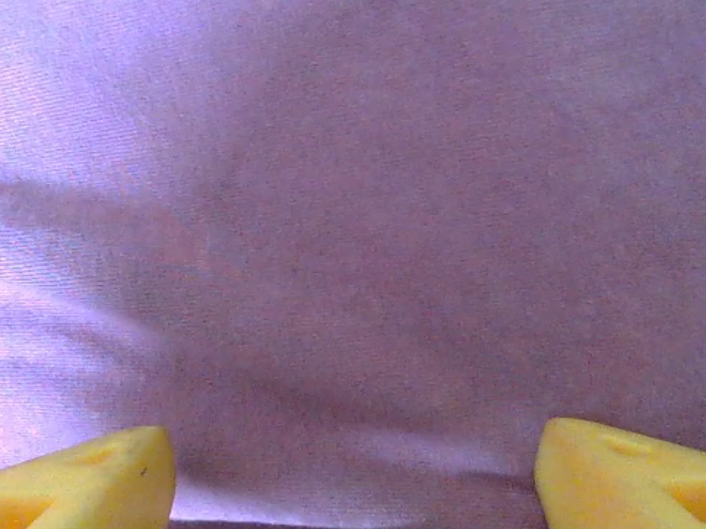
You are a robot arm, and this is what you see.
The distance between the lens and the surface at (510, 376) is 9.3 cm.
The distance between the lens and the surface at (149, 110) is 9.5 cm.
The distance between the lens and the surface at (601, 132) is 8.3 cm.
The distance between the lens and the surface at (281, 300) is 9.6 cm.
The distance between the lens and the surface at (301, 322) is 9.6 cm.
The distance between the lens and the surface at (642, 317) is 8.7 cm.
